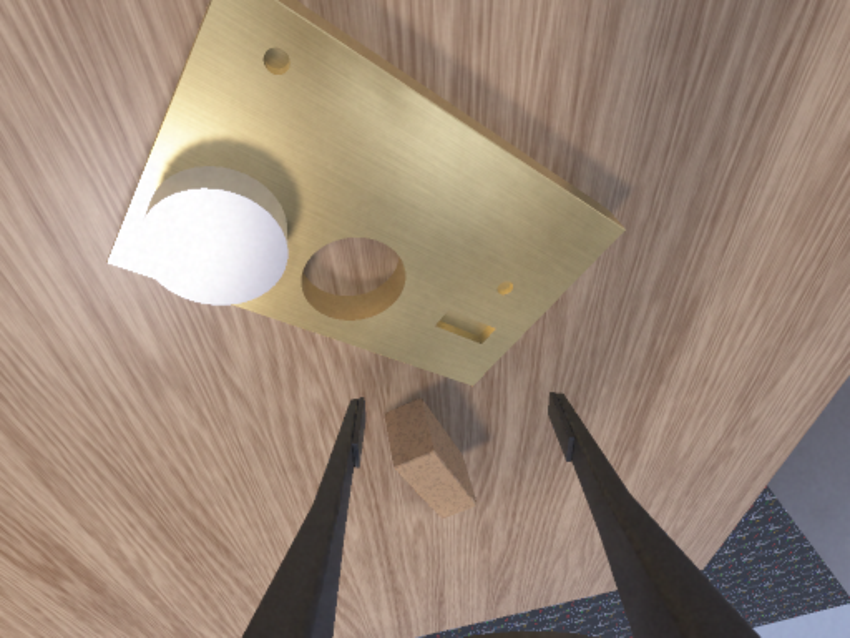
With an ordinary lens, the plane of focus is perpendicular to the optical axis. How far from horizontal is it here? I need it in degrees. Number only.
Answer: 44
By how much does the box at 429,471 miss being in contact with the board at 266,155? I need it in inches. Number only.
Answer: 1.4
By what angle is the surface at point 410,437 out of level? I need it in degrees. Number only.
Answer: 90
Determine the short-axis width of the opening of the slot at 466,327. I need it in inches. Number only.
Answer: 0.5
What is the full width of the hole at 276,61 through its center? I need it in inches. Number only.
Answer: 0.3
